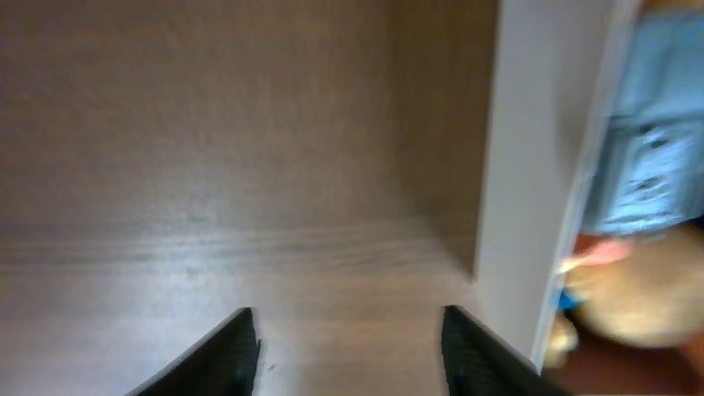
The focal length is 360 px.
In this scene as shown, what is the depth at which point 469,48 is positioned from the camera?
7.04 inches

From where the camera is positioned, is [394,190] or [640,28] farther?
[394,190]

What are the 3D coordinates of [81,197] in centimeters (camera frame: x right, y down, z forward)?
(-18.0, -0.1, 23.4)

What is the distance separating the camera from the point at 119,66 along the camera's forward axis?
0.193 metres

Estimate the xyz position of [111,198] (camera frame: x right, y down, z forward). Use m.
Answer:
(-0.159, 0.000, 0.233)

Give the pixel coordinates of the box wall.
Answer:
(528, 165)

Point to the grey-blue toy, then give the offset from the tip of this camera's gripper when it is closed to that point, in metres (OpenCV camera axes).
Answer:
(655,131), offset (0.107, -0.057, 0.028)

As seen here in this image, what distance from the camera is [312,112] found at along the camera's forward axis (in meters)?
0.199

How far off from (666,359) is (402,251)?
146 mm

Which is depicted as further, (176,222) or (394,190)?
(176,222)

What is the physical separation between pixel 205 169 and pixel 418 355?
0.216 metres

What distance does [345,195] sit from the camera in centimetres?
22.3

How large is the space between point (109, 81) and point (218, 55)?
67mm

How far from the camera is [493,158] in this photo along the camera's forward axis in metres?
0.190

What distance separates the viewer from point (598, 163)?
0.426 ft

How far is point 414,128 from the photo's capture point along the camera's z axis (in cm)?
20.0

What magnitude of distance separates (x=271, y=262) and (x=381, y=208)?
88mm

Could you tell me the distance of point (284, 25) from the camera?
0.179 meters

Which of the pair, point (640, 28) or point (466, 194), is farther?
point (466, 194)
